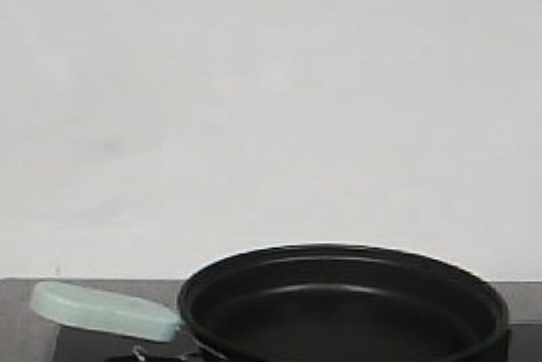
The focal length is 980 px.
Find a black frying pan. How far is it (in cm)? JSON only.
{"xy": [298, 322], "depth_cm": 54.0}
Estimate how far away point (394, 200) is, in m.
0.768
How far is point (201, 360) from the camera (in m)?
0.489
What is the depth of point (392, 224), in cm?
77.6
